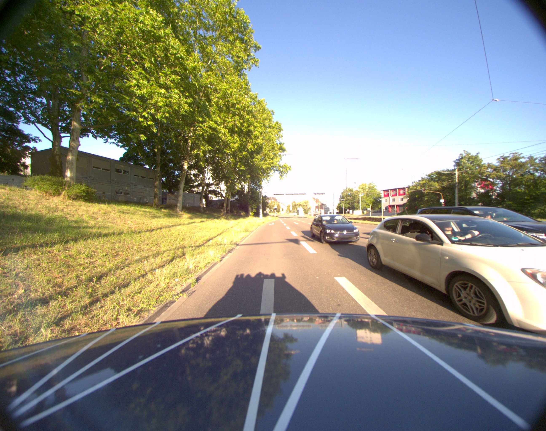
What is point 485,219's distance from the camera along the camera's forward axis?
6701 millimetres

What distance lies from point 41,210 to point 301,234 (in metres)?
13.8

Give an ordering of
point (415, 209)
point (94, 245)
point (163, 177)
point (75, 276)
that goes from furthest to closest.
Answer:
point (415, 209), point (163, 177), point (94, 245), point (75, 276)

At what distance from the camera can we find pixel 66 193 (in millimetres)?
10422

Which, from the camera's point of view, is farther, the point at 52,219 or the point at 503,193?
the point at 503,193

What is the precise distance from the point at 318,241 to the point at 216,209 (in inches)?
1460

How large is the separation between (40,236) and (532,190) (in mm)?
54770

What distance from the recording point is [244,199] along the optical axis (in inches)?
2175

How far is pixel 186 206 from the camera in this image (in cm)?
3647

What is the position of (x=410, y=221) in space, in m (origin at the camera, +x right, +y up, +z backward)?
(3.29, -0.10, -4.62)

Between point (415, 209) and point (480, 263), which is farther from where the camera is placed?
point (415, 209)

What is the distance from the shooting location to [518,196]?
104 feet

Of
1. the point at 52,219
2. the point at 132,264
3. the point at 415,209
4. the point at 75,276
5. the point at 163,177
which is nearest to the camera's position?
the point at 75,276

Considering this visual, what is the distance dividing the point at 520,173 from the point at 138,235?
63365 mm

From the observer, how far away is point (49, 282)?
3947 millimetres

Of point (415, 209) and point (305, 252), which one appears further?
point (415, 209)

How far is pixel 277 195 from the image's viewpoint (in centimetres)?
4223

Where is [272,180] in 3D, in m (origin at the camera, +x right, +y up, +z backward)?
(-0.23, 5.77, -29.57)

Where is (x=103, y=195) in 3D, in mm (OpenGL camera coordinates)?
(-20313, 2663, -22891)

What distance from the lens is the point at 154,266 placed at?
5807 millimetres

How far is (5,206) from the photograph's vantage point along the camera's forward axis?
23.5ft

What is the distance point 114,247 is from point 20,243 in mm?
2006

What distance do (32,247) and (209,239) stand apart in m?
7.04
